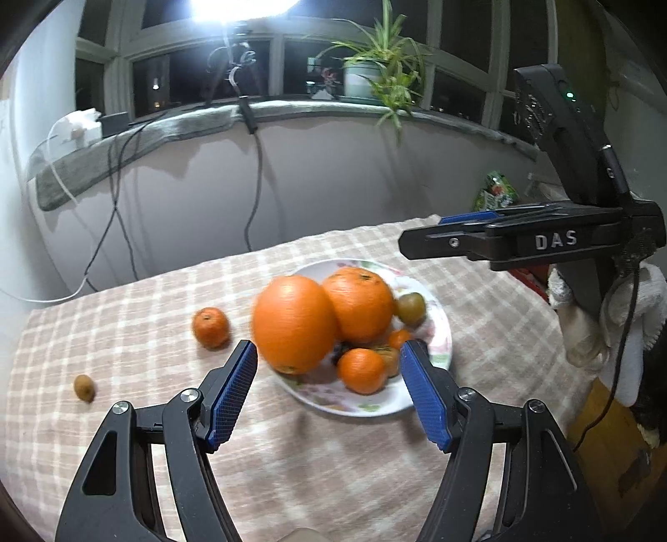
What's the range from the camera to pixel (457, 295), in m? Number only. 0.30
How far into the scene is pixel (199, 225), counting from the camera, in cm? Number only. 44
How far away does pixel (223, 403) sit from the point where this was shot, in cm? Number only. 7
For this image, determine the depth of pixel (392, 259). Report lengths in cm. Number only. 35
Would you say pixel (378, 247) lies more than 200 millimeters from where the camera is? Yes
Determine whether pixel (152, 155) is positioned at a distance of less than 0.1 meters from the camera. No
